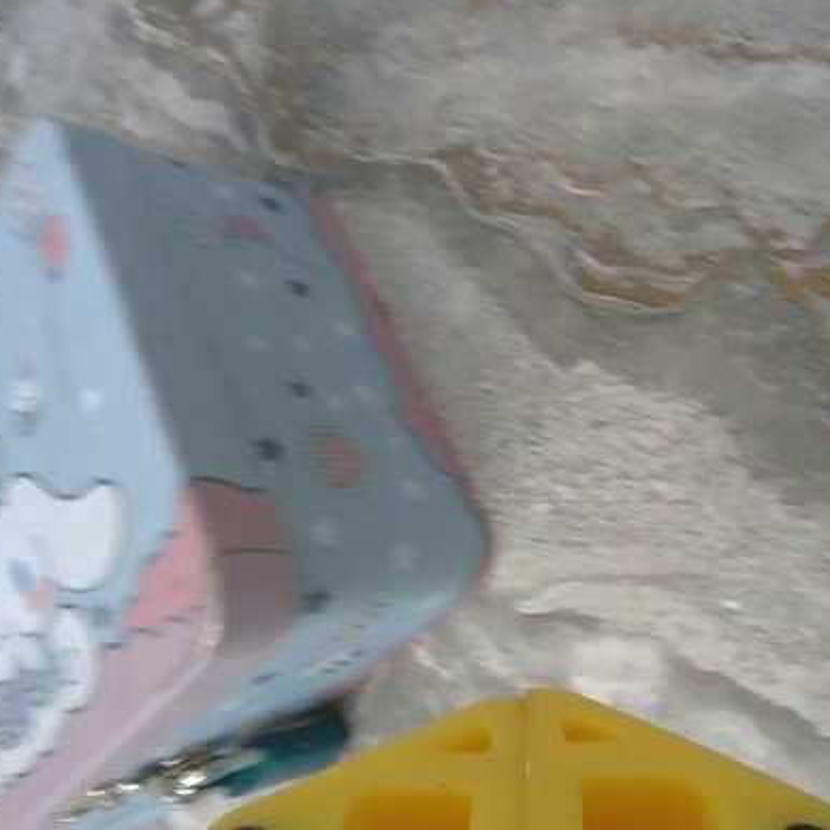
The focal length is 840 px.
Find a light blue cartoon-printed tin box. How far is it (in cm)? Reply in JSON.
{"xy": [165, 496], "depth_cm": 14.5}
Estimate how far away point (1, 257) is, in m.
0.189
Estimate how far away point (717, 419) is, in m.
0.162
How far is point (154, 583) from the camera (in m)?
0.147
